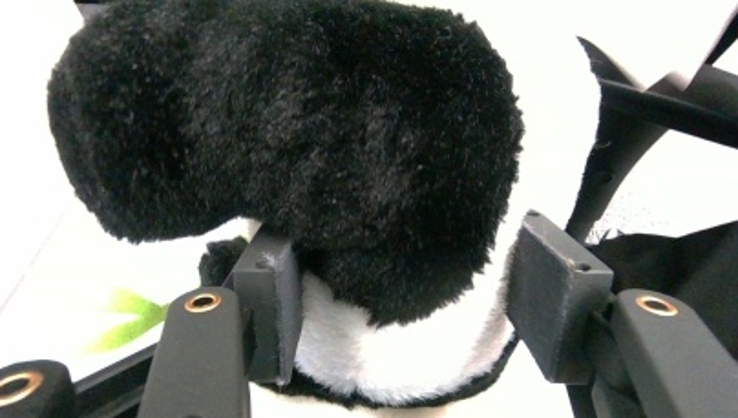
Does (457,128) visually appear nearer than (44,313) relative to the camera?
Yes

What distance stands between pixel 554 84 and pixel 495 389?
0.737ft

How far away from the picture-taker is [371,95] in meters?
0.068

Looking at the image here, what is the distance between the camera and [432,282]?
8.1 centimetres

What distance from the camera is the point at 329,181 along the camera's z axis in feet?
0.233

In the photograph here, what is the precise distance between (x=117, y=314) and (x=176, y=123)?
0.247m

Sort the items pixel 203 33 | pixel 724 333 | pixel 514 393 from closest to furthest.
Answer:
1. pixel 203 33
2. pixel 514 393
3. pixel 724 333

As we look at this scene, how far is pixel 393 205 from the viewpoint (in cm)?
7.2

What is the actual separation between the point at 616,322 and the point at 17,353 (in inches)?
12.79

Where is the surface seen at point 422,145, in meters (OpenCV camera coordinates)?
(0.009, -0.011, 0.069)

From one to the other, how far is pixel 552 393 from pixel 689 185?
4.112 feet

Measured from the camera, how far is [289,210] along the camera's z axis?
73mm

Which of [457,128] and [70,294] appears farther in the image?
[70,294]

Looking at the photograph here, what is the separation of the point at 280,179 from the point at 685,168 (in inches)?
58.86

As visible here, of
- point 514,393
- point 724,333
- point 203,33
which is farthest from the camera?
point 724,333

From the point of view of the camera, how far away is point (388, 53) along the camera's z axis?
0.067 m

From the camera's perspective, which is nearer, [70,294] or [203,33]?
[203,33]

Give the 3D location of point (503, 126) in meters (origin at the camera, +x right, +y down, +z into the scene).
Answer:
(0.024, -0.014, 0.069)

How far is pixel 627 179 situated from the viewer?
116.8cm

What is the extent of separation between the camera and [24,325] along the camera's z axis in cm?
25.4

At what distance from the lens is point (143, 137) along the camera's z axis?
69 mm

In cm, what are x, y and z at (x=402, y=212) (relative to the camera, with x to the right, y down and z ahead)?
(0.6, 0.1, 7.3)

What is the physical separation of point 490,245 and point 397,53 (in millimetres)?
41
